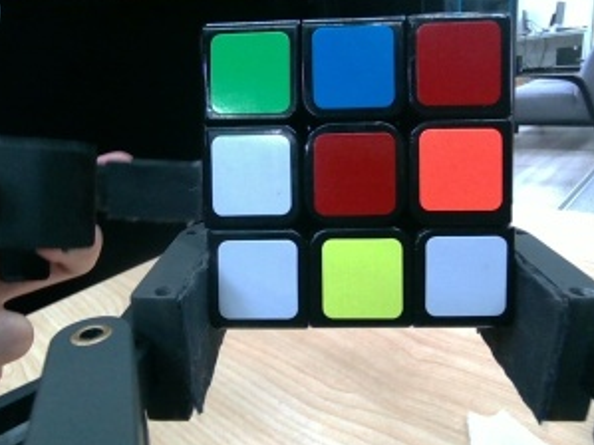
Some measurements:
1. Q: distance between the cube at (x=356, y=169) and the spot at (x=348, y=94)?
1.4 centimetres
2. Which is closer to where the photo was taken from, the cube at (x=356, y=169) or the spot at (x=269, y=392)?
The cube at (x=356, y=169)
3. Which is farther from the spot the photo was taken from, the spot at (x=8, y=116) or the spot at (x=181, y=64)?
The spot at (x=181, y=64)
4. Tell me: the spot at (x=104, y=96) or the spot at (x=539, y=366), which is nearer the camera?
The spot at (x=539, y=366)
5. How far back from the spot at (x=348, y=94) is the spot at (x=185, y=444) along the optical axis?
16.3 centimetres
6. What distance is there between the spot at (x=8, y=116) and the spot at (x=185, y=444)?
87.5 centimetres
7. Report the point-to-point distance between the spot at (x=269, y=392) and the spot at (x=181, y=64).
98.1 centimetres
